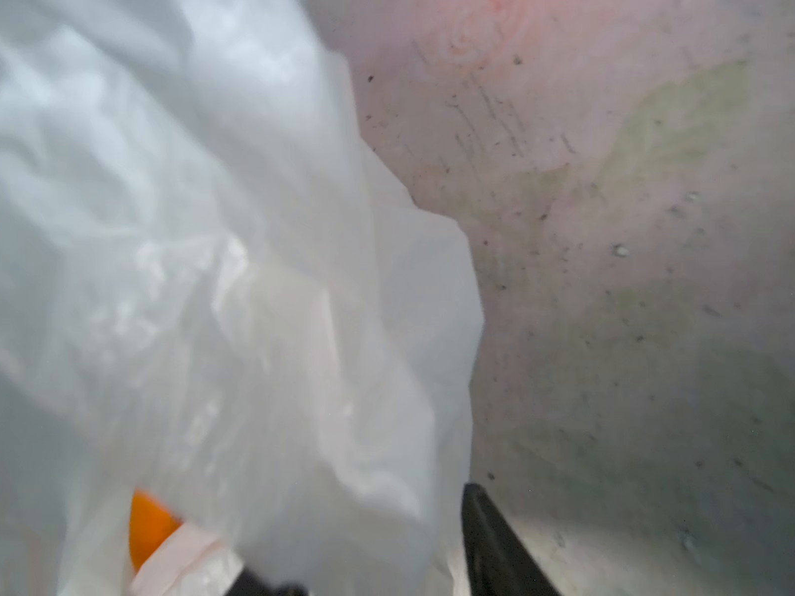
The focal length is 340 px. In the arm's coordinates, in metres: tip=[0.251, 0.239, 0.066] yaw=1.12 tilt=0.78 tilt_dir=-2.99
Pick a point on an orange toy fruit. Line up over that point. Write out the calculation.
Orange toy fruit: at (155, 524)
Spot straight below the gripper: (442, 459)
Error right in the picture: about -0.084 m
Error up in the picture: about -0.016 m
Picture right, in the arm's axes = (cos(yaw), sin(yaw)) = (cos(1.12), sin(1.12)) = (0.436, 0.900)
Picture up, in the arm's axes = (-sin(yaw), cos(yaw)) = (-0.900, 0.436)
Move = error right * picture right + error up * picture up = -0.084 * (0.436, 0.900) + (-0.016) * (-0.900, 0.436) = (-0.022, -0.083) m
Goal = tip + move = (0.251, 0.239) + (-0.022, -0.083) = (0.229, 0.156) m
Length of the move = sqrt((-0.022)^2 + (-0.083)^2) = 0.086 m
Lined up to begin with (within 0.02 m)? 0.086 >= 0.02, so no
